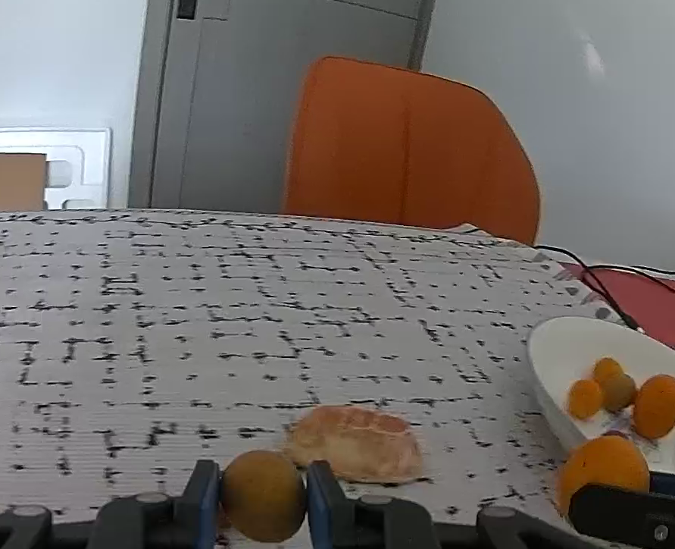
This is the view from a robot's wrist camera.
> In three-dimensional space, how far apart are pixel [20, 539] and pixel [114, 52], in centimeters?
166.4 cm
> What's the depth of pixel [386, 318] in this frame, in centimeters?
40.4 cm
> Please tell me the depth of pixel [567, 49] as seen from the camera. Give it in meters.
1.202 m
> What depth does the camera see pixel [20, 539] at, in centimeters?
7.1 cm
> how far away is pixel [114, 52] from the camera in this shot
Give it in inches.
57.6 in
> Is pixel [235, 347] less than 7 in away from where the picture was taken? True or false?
False
